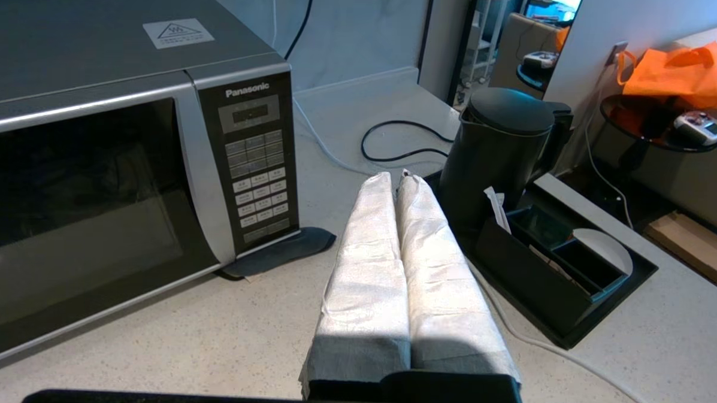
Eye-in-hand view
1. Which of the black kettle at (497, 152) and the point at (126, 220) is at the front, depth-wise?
the point at (126, 220)
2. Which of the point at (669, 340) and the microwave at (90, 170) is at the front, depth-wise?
the microwave at (90, 170)
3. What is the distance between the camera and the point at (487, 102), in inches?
20.6 inches
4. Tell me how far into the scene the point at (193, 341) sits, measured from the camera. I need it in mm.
476 millimeters
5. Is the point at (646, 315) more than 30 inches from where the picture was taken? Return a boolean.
false
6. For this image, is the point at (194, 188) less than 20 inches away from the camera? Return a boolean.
true
